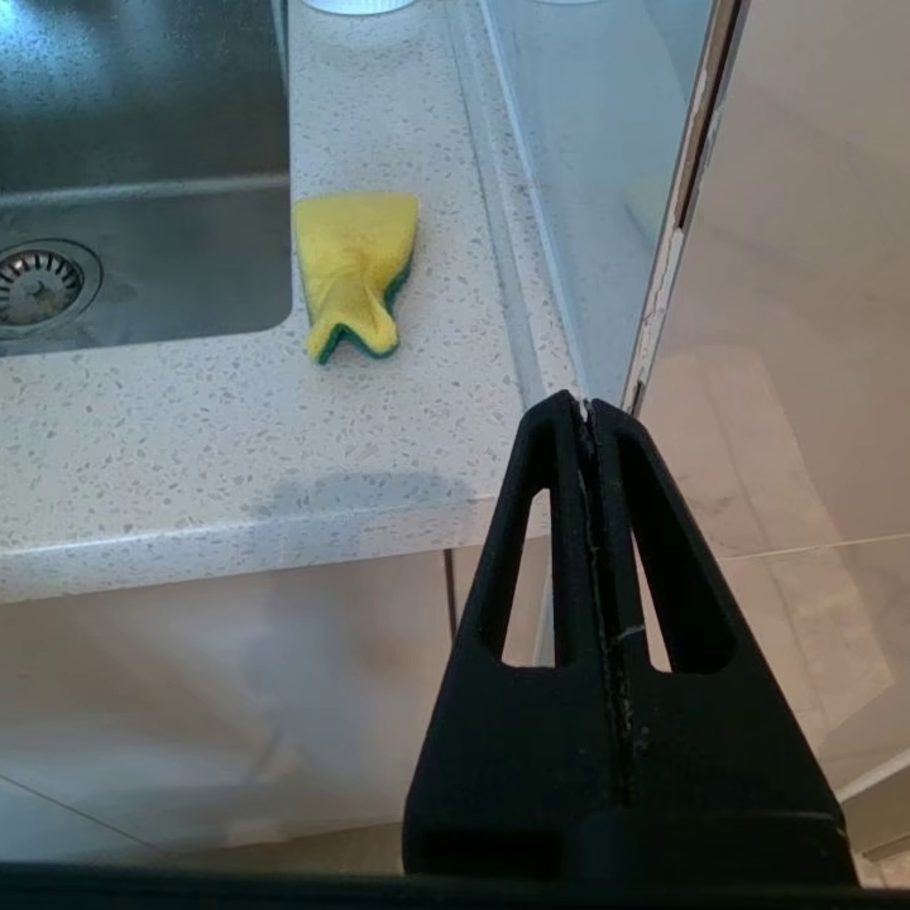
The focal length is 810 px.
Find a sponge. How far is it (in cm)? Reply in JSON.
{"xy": [353, 225], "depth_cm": 38.4}
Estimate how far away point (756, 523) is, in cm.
32.1
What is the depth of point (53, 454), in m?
0.333
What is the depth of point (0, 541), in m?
0.312
